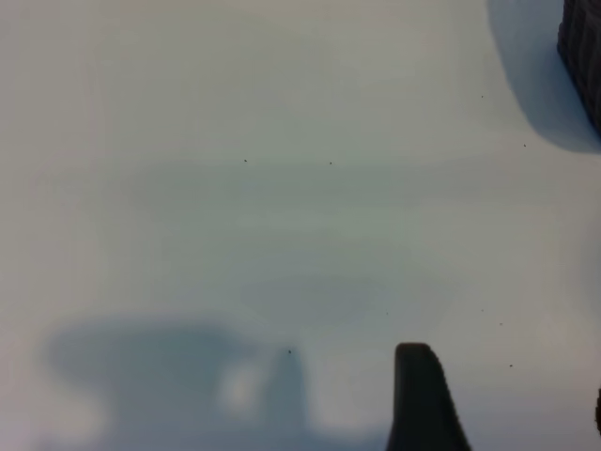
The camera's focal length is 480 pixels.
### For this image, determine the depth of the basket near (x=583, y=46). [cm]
34.5

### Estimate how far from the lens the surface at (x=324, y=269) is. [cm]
28.8

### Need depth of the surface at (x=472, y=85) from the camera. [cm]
36.3

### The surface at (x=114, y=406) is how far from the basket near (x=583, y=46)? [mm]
376

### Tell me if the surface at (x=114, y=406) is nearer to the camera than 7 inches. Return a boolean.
false

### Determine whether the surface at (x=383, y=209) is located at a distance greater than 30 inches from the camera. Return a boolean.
false

